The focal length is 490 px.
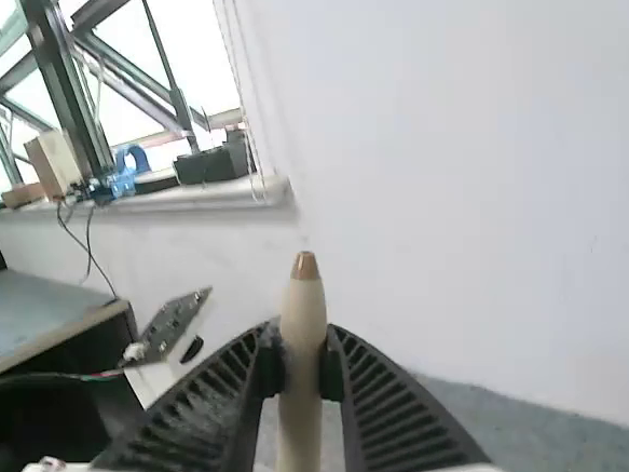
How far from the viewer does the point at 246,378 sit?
0.105 m

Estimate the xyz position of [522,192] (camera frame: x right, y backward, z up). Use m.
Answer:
(0.201, -0.464, 0.042)

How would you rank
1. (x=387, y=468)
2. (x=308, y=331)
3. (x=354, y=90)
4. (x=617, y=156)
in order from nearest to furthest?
(x=387, y=468) < (x=308, y=331) < (x=617, y=156) < (x=354, y=90)

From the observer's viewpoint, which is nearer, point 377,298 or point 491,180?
point 491,180

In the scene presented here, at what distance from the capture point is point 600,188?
0.414 meters

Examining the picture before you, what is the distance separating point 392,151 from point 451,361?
0.930 ft

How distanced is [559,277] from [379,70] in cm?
28.0

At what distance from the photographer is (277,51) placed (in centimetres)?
59.9

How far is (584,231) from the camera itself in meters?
0.439

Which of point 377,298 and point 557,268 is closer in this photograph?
point 557,268

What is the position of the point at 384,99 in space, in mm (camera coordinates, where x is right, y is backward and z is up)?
(76, -524, 147)

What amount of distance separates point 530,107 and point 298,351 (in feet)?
1.281

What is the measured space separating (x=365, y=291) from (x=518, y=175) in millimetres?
284

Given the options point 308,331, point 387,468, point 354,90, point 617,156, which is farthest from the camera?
point 354,90

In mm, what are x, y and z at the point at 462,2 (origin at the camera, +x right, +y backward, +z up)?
(130, -426, 206)

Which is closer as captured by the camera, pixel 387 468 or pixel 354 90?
pixel 387 468

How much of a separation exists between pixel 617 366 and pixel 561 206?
0.572ft

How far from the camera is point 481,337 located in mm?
572

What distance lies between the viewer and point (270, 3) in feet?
1.886

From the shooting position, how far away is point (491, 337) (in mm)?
564

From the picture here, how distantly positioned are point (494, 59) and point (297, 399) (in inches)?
15.74

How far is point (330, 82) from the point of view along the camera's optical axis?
0.565m

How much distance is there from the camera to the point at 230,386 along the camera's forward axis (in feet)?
0.338
